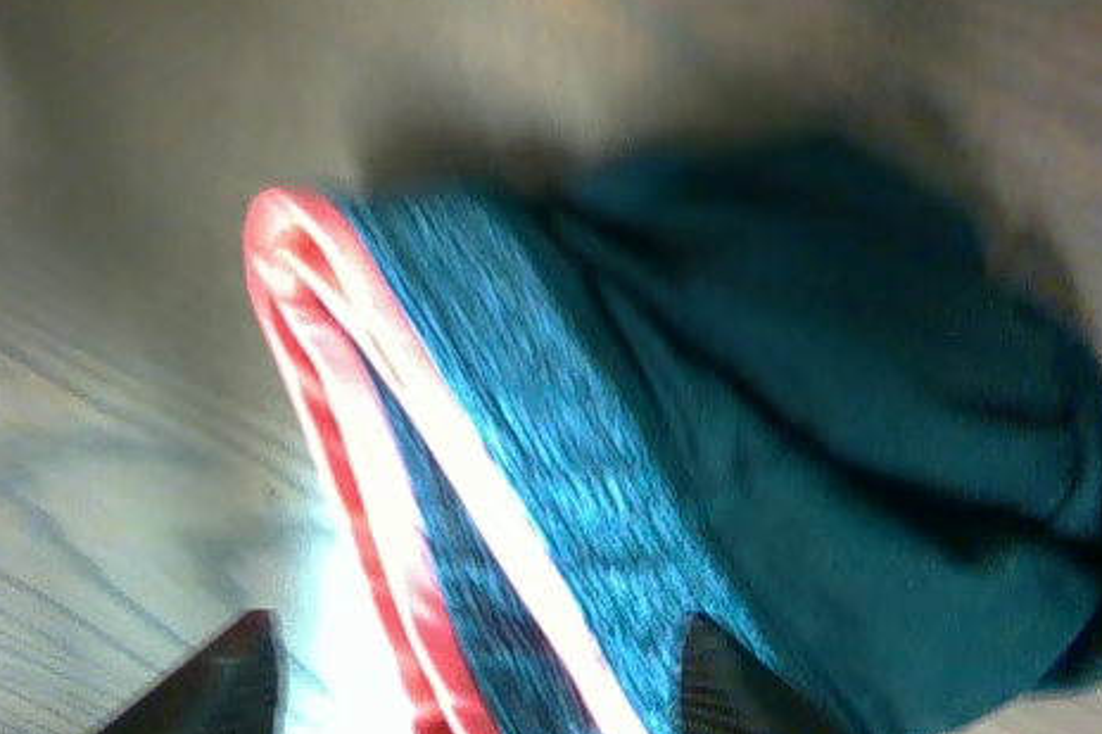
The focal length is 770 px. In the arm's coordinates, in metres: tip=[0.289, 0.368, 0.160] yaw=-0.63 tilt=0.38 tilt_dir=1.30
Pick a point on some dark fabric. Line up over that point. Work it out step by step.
Dark fabric: pixel (811, 440)
Going straight down, the gripper lands at: (539, 496)
Offset right in the picture: about 0.076 m
Offset up in the picture: about 0.011 m
Picture right, in the arm's axes = (cos(yaw), sin(yaw)) = (cos(-0.63), sin(-0.63)) = (0.808, -0.589)
Picture up, in the arm's axes = (-sin(yaw), cos(yaw)) = (0.589, 0.808)
Move = offset right * picture right + offset up * picture up = 0.076 * (0.808, -0.589) + 0.011 * (0.589, 0.808) = (0.068, -0.036) m
New position = tip + move = (0.289, 0.368) + (0.068, -0.036) = (0.357, 0.332) m
Length of the move = sqrt(0.068^2 + (-0.036)^2) = 0.077 m
Already lined up (within 0.02 m)? 0.077 >= 0.02, so no
